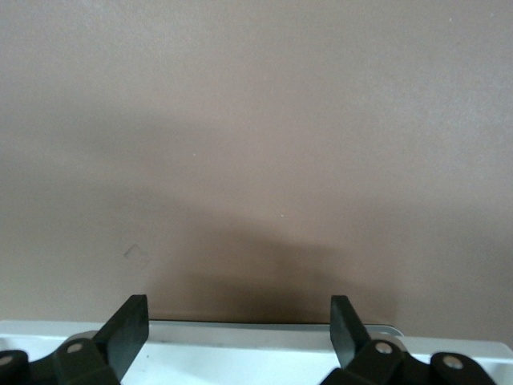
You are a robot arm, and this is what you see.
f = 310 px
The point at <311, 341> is 0.122 meters above the table.
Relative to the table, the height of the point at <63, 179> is 0.000 meters.
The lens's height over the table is 0.274 meters.
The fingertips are 0.132 meters off the table.
